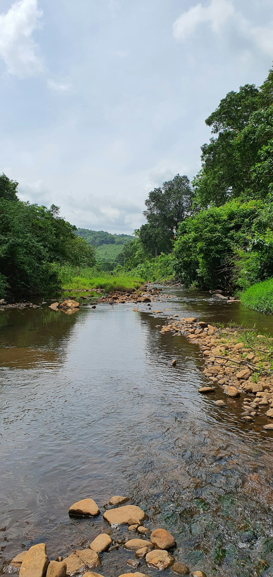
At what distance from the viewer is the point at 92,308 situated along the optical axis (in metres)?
16.1

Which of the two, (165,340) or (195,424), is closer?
(195,424)

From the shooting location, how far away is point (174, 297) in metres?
19.6

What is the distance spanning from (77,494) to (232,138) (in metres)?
26.6

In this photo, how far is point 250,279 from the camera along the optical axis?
52.6 feet

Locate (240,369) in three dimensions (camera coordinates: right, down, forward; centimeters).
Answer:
(177, 139, 566)

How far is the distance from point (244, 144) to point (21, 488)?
2126 cm

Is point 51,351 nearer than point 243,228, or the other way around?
point 51,351

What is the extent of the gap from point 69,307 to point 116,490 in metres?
14.0

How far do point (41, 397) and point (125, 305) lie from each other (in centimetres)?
1248

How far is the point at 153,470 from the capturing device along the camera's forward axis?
122 inches

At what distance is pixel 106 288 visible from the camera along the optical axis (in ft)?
80.9

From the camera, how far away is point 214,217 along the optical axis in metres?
19.0

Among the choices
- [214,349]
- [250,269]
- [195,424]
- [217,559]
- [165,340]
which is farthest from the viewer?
[250,269]

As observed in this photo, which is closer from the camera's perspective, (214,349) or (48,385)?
(48,385)

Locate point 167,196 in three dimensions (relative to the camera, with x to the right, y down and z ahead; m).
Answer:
(4.47, -13.20, 47.38)

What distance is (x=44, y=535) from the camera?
2.33 metres

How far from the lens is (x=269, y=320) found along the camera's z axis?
10195mm

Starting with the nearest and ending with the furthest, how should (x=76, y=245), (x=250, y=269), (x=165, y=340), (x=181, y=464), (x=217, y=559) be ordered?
(x=217, y=559) → (x=181, y=464) → (x=165, y=340) → (x=250, y=269) → (x=76, y=245)

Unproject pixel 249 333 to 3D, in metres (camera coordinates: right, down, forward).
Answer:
(2.72, 1.08, 7.97)

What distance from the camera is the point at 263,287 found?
1316 centimetres

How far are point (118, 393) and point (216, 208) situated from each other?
17.4 meters

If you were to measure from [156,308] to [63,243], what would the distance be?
13302 mm
